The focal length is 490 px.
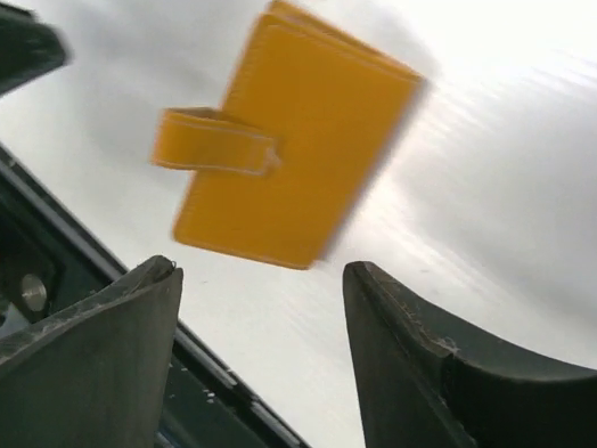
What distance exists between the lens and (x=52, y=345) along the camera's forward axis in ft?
0.256

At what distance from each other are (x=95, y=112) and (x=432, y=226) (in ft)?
0.737

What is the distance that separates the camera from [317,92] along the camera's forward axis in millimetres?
196

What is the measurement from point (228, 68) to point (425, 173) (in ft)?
0.382

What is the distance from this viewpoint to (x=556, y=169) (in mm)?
196

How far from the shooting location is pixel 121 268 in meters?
0.335

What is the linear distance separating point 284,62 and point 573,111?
0.363 ft

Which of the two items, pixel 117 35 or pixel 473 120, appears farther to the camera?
pixel 117 35

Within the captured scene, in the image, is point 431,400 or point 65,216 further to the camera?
point 65,216

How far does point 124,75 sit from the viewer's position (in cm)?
29.3

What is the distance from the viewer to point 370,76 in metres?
0.199

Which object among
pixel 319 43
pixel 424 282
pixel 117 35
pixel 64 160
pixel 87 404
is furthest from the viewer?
pixel 64 160

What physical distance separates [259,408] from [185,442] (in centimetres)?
7.2

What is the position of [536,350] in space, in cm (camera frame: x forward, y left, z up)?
(21.4, -10.0, -5.3)

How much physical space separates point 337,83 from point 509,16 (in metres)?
0.071

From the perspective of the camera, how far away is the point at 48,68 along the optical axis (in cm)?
17.2

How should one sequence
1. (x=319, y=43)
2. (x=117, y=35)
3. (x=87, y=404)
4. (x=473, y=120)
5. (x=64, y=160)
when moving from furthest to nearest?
(x=64, y=160) > (x=117, y=35) > (x=473, y=120) > (x=319, y=43) > (x=87, y=404)

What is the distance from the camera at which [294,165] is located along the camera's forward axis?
0.211 m

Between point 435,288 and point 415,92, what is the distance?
0.088 meters

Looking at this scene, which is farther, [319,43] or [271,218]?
[271,218]

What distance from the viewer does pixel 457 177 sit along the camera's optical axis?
21.4 centimetres

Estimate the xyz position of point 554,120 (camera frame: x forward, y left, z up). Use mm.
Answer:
(193, -98, 40)

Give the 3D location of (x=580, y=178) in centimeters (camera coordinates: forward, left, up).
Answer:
(19.3, -10.8, 1.8)
